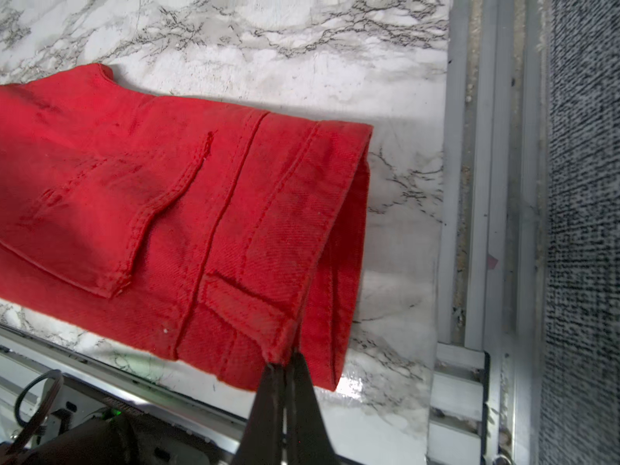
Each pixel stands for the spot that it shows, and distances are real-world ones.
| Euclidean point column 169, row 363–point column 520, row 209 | 312 mm. |
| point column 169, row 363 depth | 217 mm. |
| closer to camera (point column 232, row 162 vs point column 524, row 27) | Point column 232, row 162. |
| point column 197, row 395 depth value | 208 mm. |
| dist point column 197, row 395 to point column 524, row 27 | 395 mm. |
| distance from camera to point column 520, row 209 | 222 mm. |
